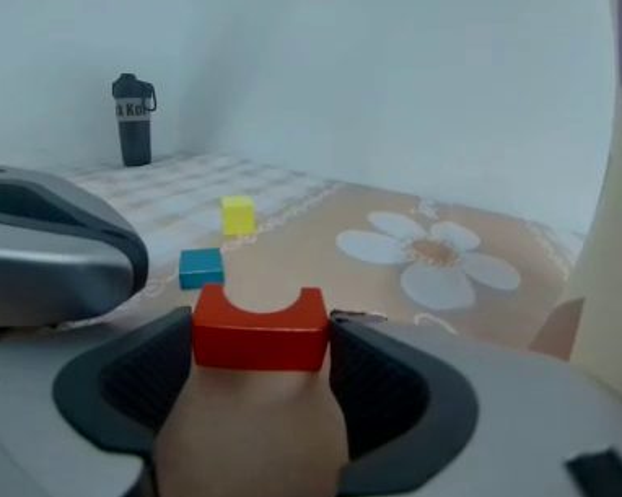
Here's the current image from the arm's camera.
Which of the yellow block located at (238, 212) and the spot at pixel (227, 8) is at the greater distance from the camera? The spot at pixel (227, 8)
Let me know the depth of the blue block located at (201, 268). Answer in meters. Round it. ~0.16 meters
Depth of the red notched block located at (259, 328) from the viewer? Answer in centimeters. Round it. ~12 centimeters
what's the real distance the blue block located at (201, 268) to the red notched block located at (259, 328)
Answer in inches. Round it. ~3 inches
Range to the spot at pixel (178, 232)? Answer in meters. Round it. ~0.22 meters
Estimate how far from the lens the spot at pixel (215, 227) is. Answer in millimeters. ~243 millimeters
